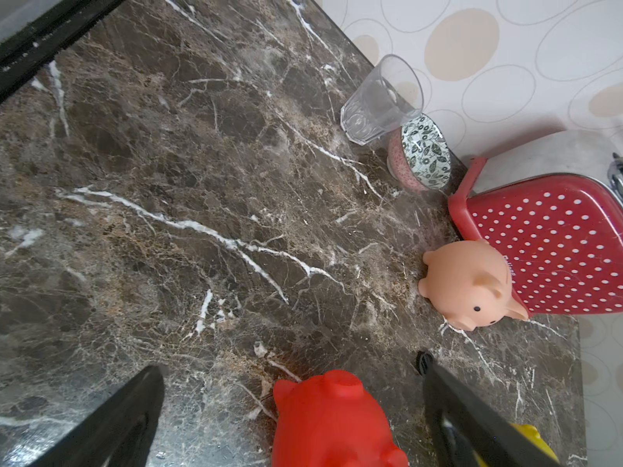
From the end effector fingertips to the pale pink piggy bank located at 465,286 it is 34.1 cm.
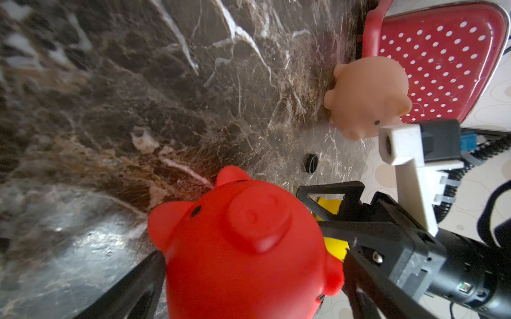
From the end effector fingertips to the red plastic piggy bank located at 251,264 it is 0.9 cm.
